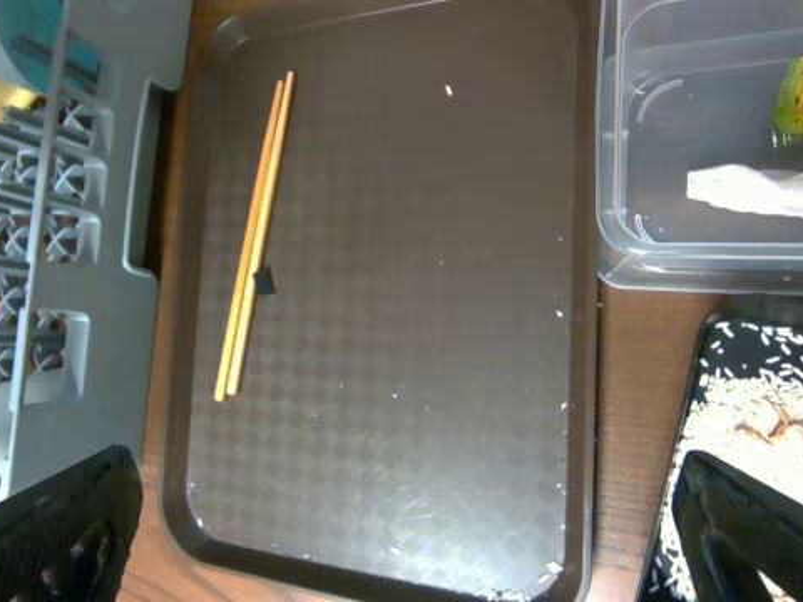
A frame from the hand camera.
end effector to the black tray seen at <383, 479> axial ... 196 mm
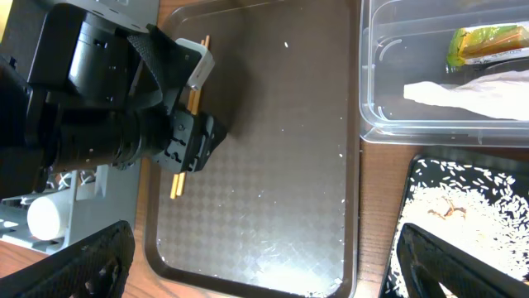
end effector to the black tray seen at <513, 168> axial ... 157 mm
